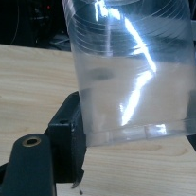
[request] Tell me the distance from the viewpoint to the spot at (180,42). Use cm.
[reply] Approx. 7.5 cm
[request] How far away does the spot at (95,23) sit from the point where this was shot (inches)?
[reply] Approx. 3.0 in
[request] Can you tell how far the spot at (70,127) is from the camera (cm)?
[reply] Approx. 7.2 cm
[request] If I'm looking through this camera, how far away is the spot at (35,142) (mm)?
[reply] Approx. 71 mm
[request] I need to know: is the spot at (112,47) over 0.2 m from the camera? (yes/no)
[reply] No
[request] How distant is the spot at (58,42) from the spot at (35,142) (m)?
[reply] Approx. 2.121 m
